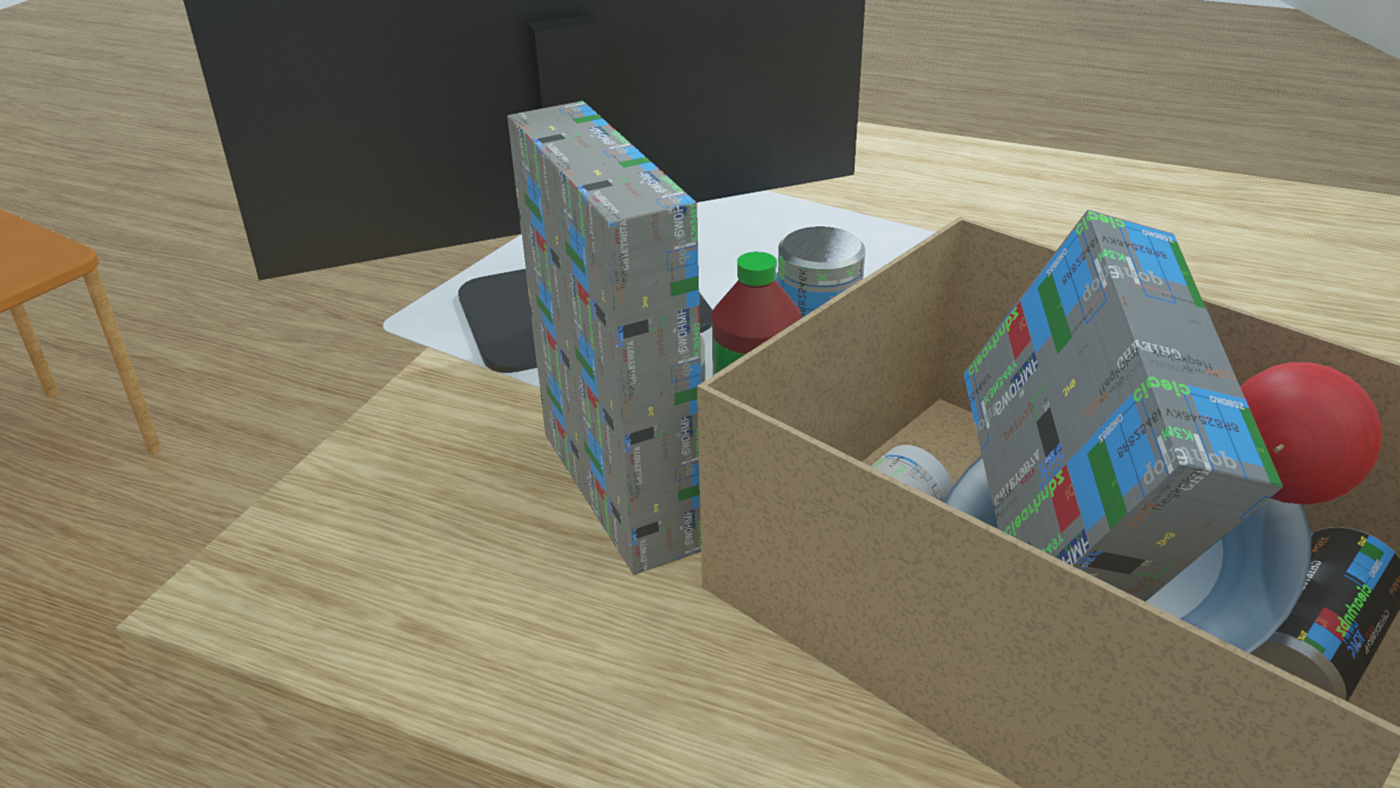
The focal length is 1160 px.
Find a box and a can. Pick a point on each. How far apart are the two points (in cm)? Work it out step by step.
Box: at (1116, 412), depth: about 62.9 cm
Can: at (1338, 611), depth: about 67.6 cm
Difference in the image plane: about 18.7 cm
Depth difference = 67.6 - 62.9 = 4.7 cm
Distance = sqrt(difference in the image plane^2 + depth difference^2) = sqrt(18.7^2 + 4.7^2) = 19.3 cm
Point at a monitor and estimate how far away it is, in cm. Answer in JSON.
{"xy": [438, 89], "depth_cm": 95.0}
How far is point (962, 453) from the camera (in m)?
0.918
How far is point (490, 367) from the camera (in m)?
1.029
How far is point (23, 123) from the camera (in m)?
3.943
